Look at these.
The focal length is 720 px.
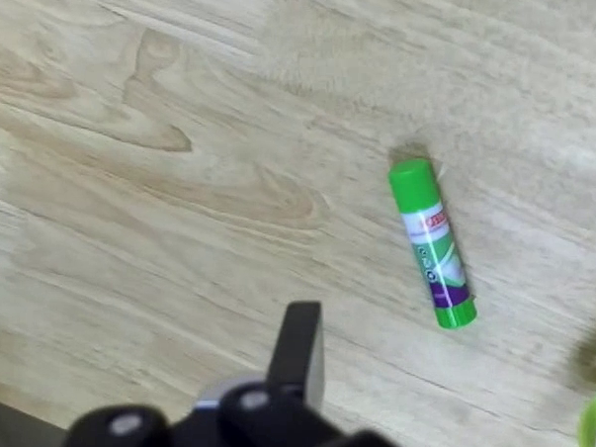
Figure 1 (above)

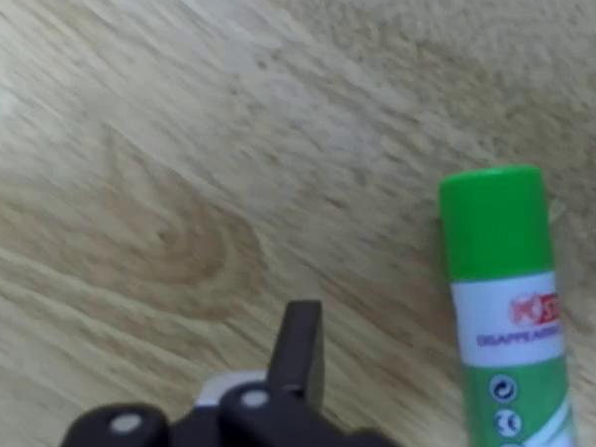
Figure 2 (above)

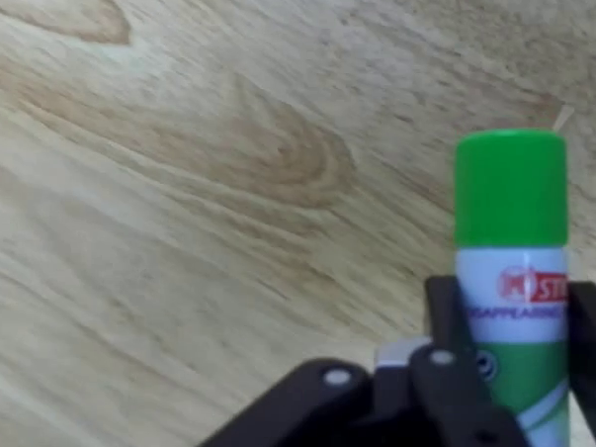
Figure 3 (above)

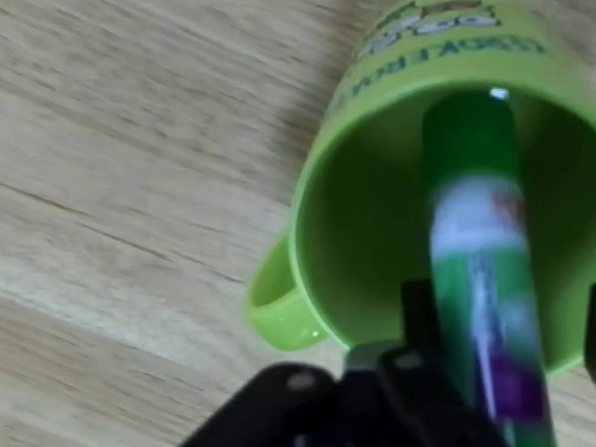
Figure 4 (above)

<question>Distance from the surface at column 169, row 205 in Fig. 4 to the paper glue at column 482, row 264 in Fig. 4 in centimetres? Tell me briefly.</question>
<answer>roughly 15.8 centimetres</answer>
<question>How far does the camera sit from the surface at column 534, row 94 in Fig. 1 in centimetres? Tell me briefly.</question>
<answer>Somewhere near 40.3 centimetres.</answer>
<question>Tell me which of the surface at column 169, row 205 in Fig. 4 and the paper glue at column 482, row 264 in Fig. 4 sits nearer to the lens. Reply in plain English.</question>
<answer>The paper glue at column 482, row 264 in Fig. 4, by the look of it.</answer>
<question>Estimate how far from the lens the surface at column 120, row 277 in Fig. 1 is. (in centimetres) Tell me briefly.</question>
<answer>Somewhere near 51.8 centimetres.</answer>
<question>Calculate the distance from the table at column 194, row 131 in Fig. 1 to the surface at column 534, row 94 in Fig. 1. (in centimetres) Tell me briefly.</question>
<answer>Estimated: 20.7 centimetres.</answer>
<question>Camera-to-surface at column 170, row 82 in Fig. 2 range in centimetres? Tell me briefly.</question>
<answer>Approximately 19.3 centimetres.</answer>
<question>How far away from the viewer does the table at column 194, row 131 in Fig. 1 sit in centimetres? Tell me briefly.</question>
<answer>46.2 centimetres, roughly.</answer>
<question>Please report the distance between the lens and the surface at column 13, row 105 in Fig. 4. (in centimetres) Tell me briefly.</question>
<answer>27.6 centimetres from the camera.</answer>
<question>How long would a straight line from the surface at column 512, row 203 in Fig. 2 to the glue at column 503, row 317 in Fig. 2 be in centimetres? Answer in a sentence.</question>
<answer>I get 2.6 centimetres.</answer>
